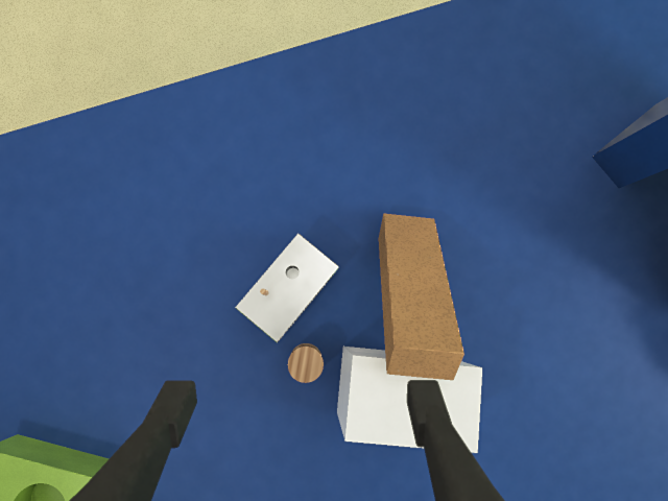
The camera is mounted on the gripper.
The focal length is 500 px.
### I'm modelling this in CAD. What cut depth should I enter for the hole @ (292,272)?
19 mm

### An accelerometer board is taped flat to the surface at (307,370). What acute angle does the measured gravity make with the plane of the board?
90 deg

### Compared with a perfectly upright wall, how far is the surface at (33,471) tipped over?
90 deg

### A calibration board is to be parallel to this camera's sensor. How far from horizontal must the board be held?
8 deg

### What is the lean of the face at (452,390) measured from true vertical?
90 deg

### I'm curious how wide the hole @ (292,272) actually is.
10 mm

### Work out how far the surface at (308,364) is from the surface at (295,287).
55 mm

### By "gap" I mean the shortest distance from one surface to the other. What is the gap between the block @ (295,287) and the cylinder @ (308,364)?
13 mm

